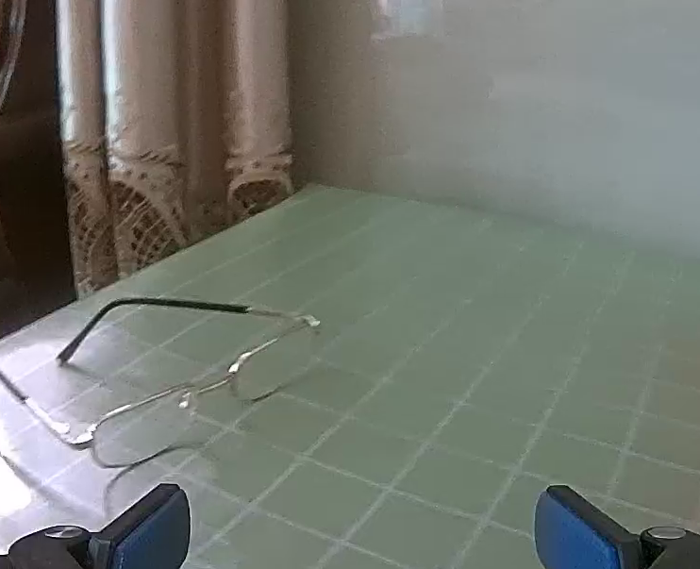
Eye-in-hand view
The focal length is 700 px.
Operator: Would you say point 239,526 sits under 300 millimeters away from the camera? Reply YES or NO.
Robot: YES
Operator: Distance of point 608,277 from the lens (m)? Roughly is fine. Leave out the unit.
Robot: 0.43
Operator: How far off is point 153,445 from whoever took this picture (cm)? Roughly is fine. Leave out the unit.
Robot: 27
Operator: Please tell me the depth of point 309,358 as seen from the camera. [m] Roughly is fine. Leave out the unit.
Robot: 0.33
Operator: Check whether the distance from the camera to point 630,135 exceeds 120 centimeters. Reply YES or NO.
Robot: NO
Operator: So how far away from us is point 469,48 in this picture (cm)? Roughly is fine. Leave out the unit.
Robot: 55
